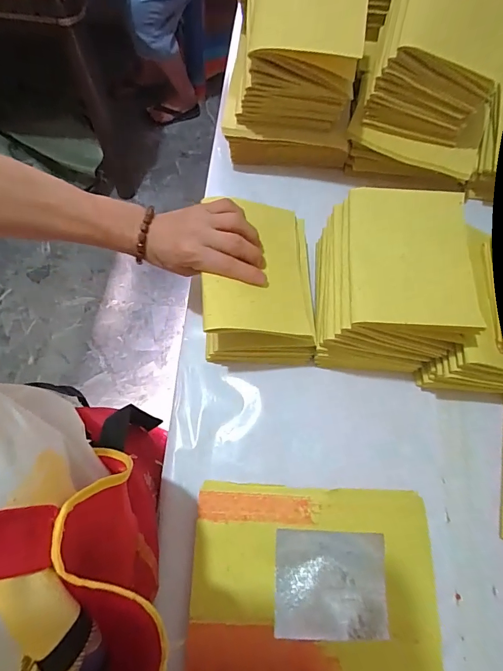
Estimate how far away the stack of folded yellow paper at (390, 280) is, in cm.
41.3
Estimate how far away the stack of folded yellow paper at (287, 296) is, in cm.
42.4
